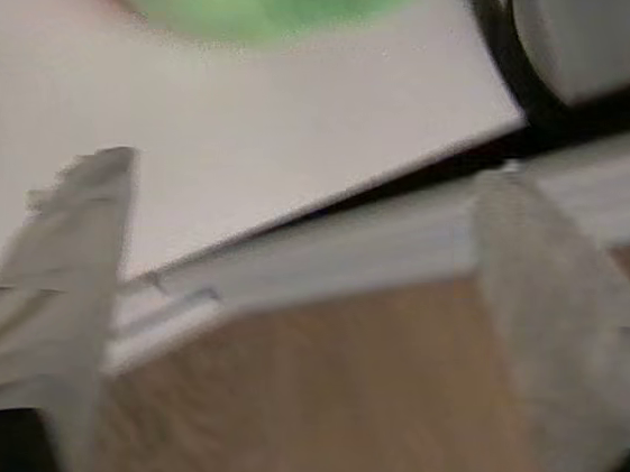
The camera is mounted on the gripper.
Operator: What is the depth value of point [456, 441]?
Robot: 46.4 in.
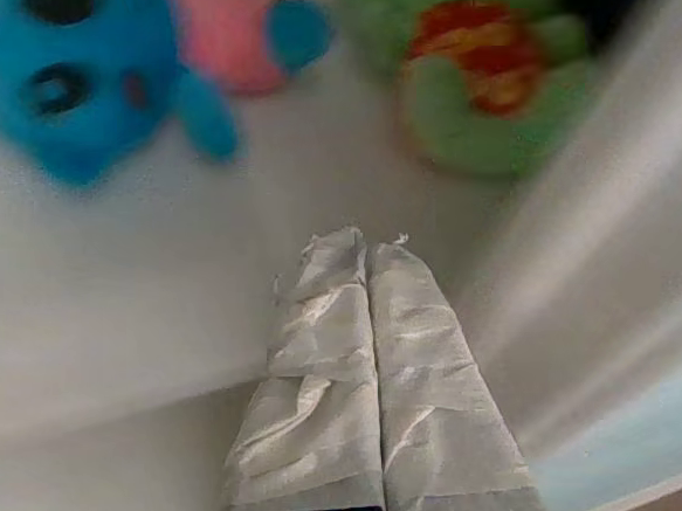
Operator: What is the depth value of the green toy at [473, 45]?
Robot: 16.4 in.
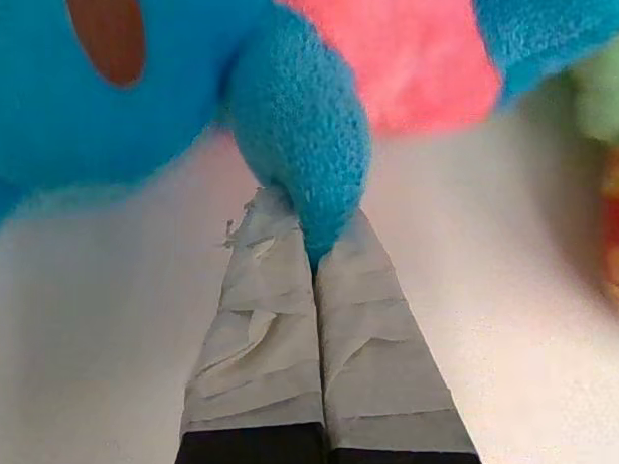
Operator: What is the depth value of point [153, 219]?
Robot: 7.2 in.
